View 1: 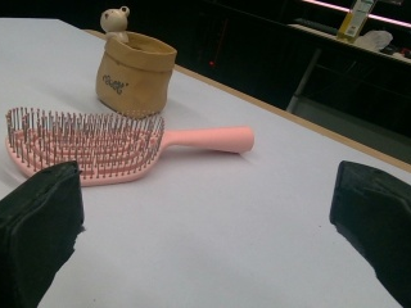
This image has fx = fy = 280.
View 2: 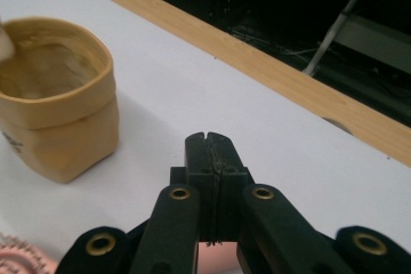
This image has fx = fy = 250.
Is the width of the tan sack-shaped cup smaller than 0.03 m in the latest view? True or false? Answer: false
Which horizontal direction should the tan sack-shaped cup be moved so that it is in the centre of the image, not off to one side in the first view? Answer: right
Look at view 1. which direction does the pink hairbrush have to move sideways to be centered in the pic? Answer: right
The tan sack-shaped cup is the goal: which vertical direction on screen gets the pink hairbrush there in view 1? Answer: up
